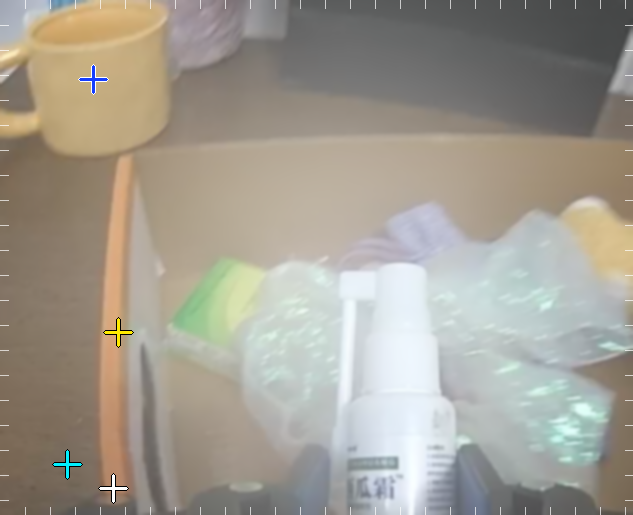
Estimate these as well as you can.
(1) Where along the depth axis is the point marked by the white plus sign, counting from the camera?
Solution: 14.0 cm
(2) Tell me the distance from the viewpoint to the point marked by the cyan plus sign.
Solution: 22.2 cm
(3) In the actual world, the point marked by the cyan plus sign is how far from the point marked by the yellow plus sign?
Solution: 8.3 cm
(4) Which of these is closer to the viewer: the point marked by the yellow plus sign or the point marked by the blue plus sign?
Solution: the point marked by the yellow plus sign
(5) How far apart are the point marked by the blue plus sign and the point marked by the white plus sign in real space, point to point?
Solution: 27.7 cm
